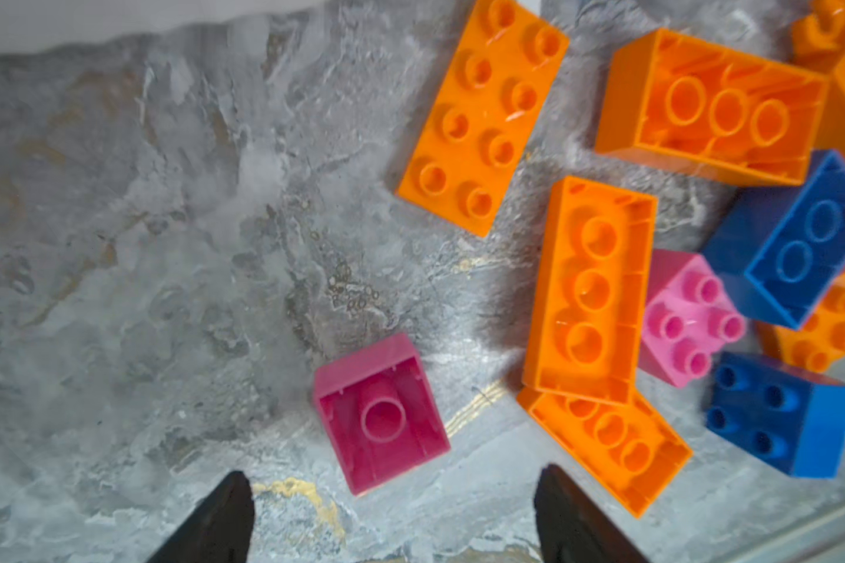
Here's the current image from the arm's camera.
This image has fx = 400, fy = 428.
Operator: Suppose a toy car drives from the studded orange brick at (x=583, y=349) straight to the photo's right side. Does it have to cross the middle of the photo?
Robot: no
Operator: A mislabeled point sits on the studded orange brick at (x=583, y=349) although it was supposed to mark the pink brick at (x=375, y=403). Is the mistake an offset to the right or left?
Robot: right
